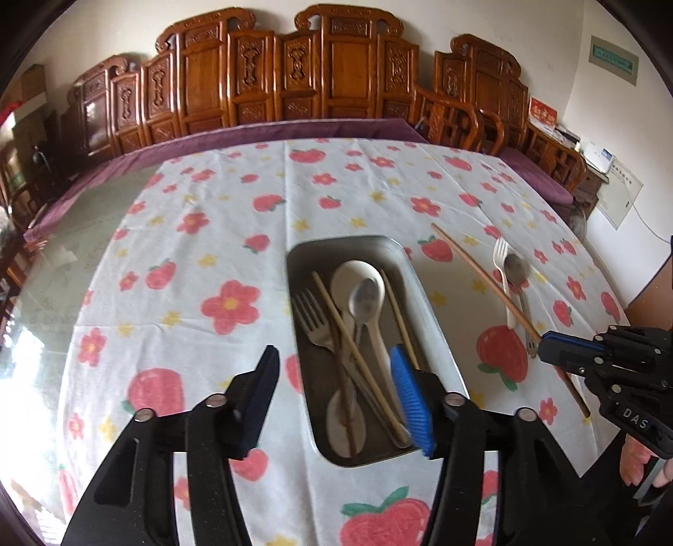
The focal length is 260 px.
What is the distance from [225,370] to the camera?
0.23 meters

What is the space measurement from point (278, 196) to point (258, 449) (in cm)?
36.5

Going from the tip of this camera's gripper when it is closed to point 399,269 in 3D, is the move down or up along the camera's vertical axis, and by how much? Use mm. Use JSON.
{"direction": "up", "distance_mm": 52}

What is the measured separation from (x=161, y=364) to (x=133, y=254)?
0.684 ft

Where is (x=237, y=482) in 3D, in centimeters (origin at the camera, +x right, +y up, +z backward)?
(-8.4, -16.8, -16.0)

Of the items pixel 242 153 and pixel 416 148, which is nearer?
pixel 242 153

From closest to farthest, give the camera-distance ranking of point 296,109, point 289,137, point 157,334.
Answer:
point 157,334, point 289,137, point 296,109

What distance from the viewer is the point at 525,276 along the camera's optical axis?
1.073 feet

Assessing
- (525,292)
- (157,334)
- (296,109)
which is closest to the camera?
(157,334)

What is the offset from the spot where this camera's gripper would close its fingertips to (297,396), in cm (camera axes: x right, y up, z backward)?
(-3.5, -6.5, -8.6)

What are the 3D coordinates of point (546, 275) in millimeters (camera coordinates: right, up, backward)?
(358, 17, -334)

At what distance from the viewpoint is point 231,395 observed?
7.7 centimetres

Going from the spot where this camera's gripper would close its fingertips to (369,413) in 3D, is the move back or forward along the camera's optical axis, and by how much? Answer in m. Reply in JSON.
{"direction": "forward", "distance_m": 0.076}

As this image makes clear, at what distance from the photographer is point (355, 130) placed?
3.028 ft

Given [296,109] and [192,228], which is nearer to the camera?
[192,228]

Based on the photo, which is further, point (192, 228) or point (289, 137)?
point (289, 137)

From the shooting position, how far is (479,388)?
22.4 cm

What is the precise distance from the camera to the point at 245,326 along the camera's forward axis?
0.841 feet

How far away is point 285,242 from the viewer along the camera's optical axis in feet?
1.10

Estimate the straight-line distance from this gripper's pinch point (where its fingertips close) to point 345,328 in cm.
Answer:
11.5

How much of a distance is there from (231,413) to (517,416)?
0.311 feet

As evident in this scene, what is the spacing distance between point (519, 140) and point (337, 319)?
5.720ft

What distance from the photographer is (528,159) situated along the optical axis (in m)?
1.04

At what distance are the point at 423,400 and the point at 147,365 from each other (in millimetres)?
274

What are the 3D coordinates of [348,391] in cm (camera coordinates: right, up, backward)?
(1.1, -9.4, -21.8)

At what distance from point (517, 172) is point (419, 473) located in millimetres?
1134

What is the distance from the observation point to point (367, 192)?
423 mm
